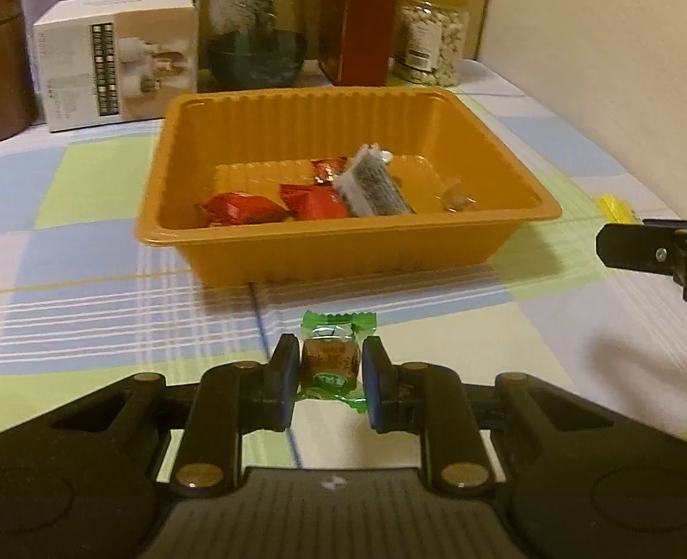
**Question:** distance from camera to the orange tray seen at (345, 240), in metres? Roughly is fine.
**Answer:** 0.27 m.

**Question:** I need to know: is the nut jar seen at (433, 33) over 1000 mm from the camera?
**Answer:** No.

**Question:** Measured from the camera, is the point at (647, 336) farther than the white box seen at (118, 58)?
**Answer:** No.

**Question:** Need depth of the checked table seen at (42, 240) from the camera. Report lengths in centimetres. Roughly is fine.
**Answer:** 30 cm.

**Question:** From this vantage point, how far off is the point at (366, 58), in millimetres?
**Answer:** 521 mm.

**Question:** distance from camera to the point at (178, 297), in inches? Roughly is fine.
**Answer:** 11 in.

